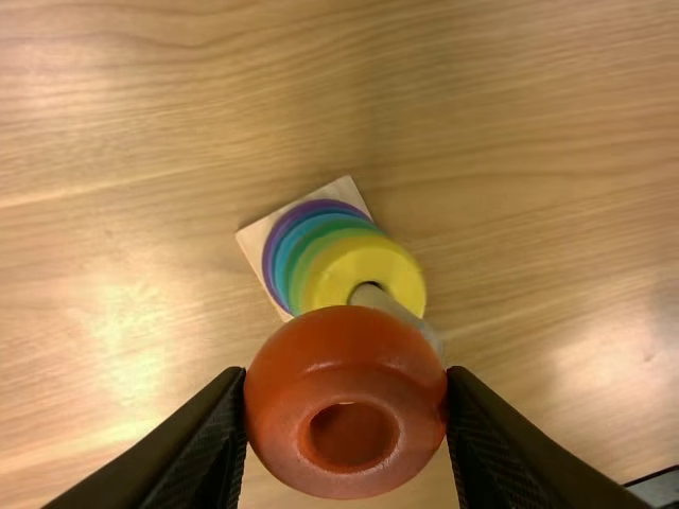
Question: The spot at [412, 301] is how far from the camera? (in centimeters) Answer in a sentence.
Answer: The depth is 18.4 cm.

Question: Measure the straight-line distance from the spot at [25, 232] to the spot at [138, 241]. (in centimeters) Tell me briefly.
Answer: Best guess: 6.5 cm.

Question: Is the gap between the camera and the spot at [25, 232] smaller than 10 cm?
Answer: No

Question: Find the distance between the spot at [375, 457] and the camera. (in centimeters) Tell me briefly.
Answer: Around 8.1 cm.

